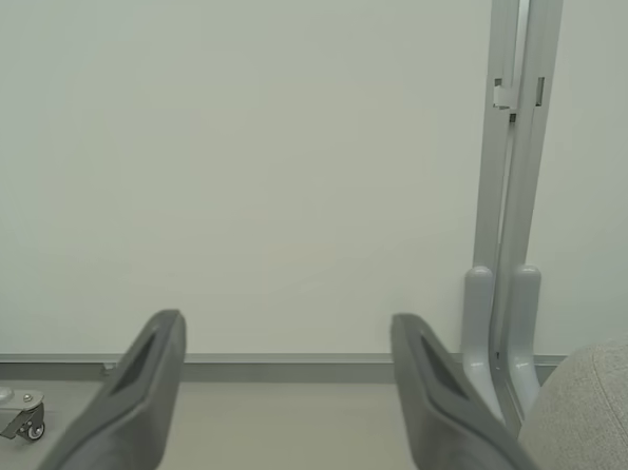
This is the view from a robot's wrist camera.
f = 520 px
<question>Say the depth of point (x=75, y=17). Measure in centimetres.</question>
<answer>69.0 centimetres</answer>
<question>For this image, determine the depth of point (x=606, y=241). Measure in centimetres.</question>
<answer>75.7 centimetres</answer>
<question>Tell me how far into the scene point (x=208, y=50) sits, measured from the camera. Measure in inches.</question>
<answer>27.5 inches</answer>
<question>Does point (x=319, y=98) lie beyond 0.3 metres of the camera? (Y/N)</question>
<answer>Y</answer>
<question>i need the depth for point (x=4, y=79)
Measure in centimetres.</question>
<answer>72.5 centimetres</answer>
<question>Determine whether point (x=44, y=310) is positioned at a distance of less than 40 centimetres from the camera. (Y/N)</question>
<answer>N</answer>
